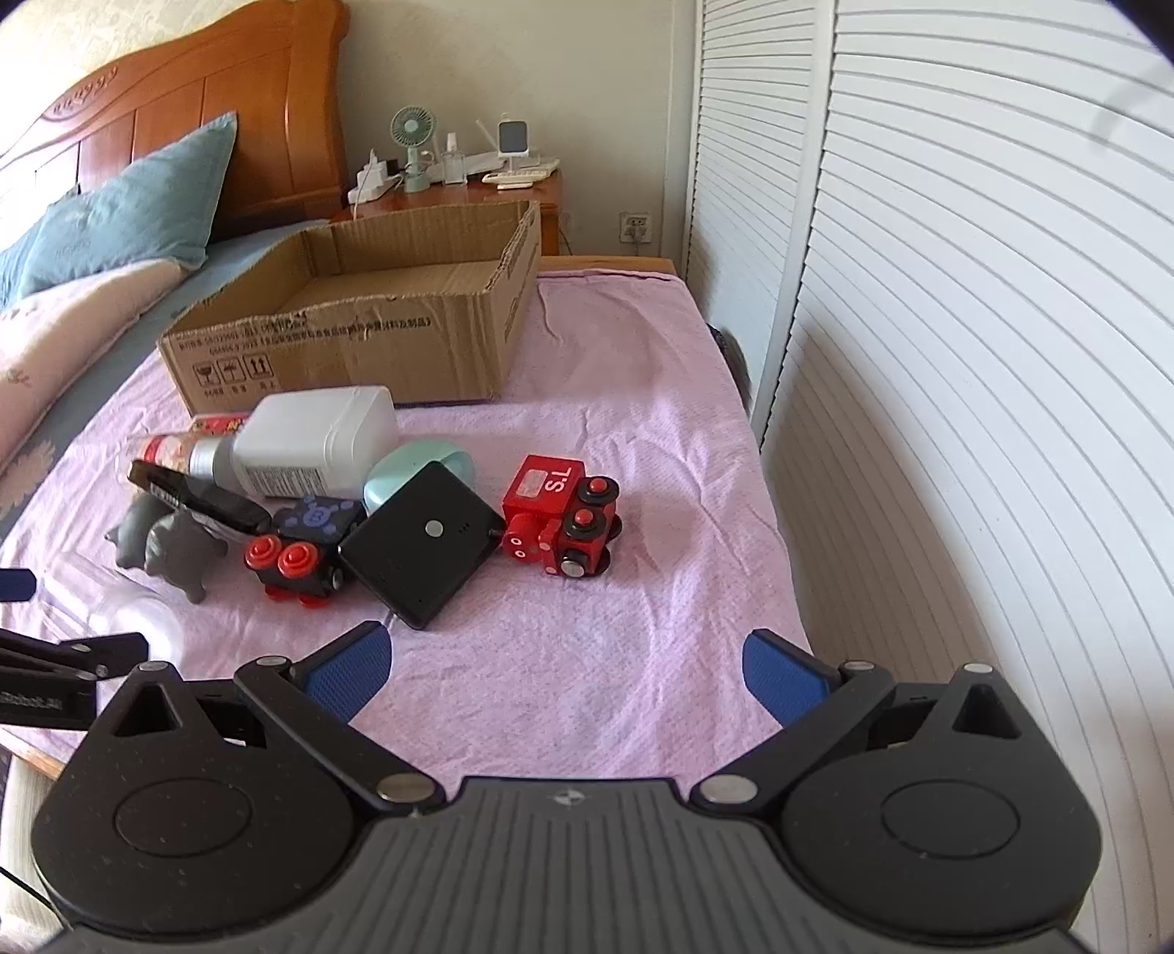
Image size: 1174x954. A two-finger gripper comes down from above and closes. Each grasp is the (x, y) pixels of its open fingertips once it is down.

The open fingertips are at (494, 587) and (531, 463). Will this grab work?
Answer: Yes

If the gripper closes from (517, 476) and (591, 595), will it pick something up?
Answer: Yes

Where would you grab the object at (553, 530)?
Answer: [[500, 481], [643, 560]]

